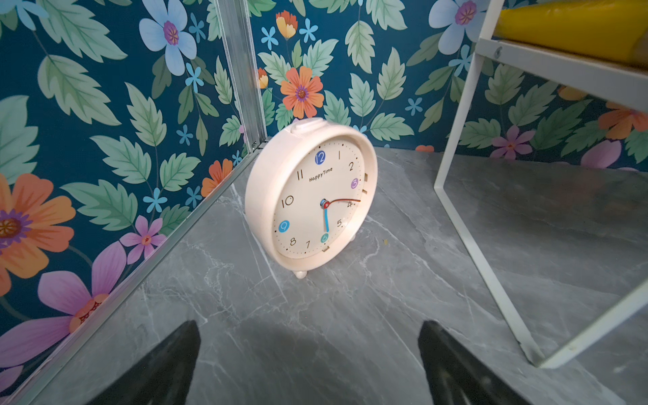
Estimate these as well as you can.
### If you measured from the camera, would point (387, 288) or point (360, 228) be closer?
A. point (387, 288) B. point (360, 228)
A.

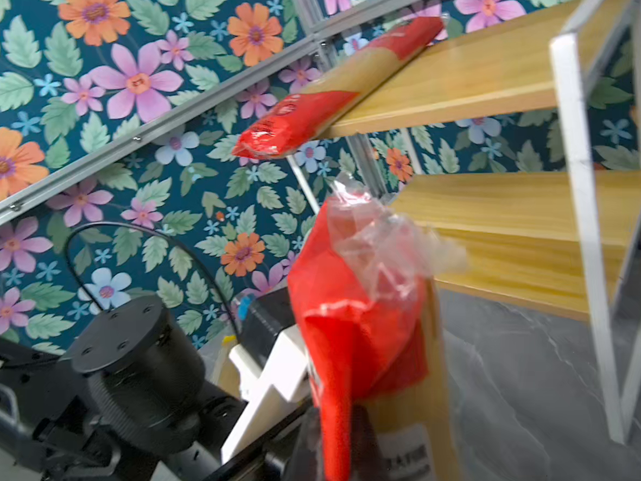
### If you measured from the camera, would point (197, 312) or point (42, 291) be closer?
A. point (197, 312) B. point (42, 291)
B.

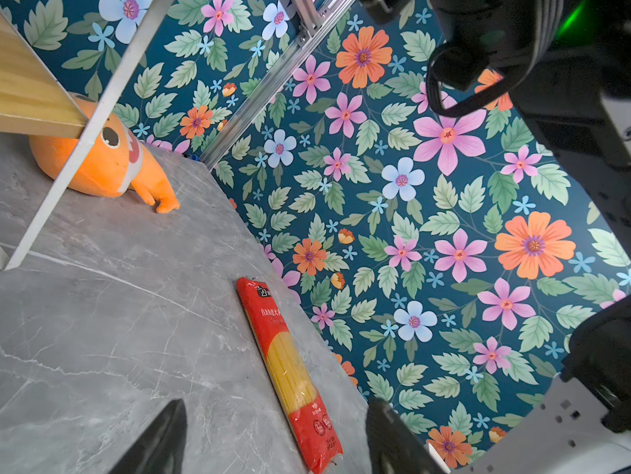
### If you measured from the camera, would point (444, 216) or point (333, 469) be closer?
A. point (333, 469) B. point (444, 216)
A.

